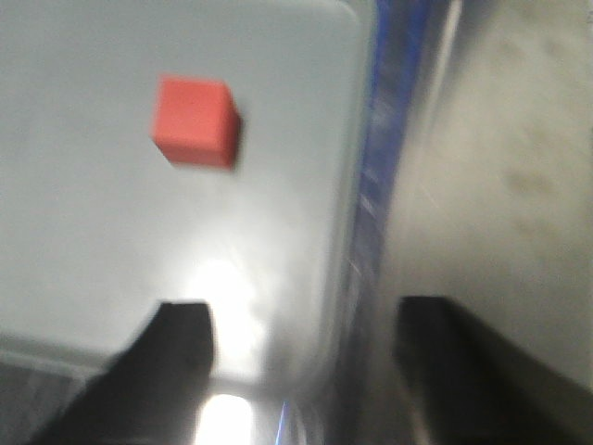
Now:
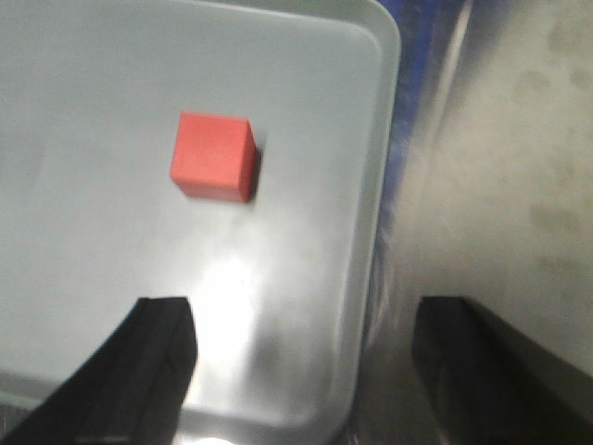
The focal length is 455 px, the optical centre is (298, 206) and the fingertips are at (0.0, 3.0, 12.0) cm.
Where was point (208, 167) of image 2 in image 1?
[189, 129]
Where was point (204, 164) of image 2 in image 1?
[185, 126]
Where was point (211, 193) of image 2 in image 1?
[194, 157]
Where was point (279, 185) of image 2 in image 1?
[261, 153]
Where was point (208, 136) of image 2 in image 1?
[189, 100]
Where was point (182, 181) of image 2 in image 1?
[164, 142]
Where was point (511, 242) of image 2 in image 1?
[488, 207]
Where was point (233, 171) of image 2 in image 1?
[213, 132]
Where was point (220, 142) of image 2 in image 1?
[200, 105]
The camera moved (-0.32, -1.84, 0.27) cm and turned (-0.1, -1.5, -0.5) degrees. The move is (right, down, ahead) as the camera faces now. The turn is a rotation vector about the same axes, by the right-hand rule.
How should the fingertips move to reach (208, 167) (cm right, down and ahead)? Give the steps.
In image 1: (189, 129)
Lens distortion: small
Corrected for the turn = (189, 129) rotated by (0.1, 1.5, 0.5) degrees = (202, 128)
Shift in y = 128 − 167 = -39 px
Pixels from centre = 128 − 206 = -78 px
Depth = (focal length × move down − pixels from centre × move ahead) / shift = (455 × (-1.84) − (-78) × 0.27) / (-39) = (-837.2 − (-21.06)) / (-39) = -816.14 / (-39) = 20.9 cm
Right of the camera = (x − centre x) × depth / focal length = (208 − 298) × 20.9 / 455 = -4.1 cm
Down from the camera = (y − centre y) × depth / focal length = (167 − 206) × 20.9 / 455 = -1.8 cm
From the fingertips = (right, down, depth) − fingertips = (-4.1, -1.8, 20.9) − (0.0, 3.0, 12.0) = (-4.1, -4.8, 8.9) cm
Between the fingers? no
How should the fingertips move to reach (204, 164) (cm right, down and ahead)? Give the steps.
In image 1: (185, 126)
Lens distortion: small
Corrected for the turn = (185, 126) rotated by (0.1, 1.5, 0.5) degrees = (198, 125)
Shift in y = 125 − 164 = -39 px
Pixels from centre = 125 − 206 = -81 px
Depth = (focal length × move down − pixels from centre × move ahead) / shift = (455 × (-1.84) − (-81) × 0.27) / (-39) = (-837.2 − (-21.87)) / (-39) = -815.33 / (-39) = 20.9 cm
Right of the camera = (x − centre x) × depth / focal length = (204 − 298) × 20.9 / 455 = -4.3 cm
Down from the camera = (y − centre y) × depth / focal length = (164 − 206) × 20.9 / 455 = -1.9 cm
From the fingertips = (right, down, depth) − fingertips = (-4.3, -1.9, 20.9) − (0.0, 3.0, 12.0) = (-4.3, -4.9, 8.9) cm
Between the fingers? no
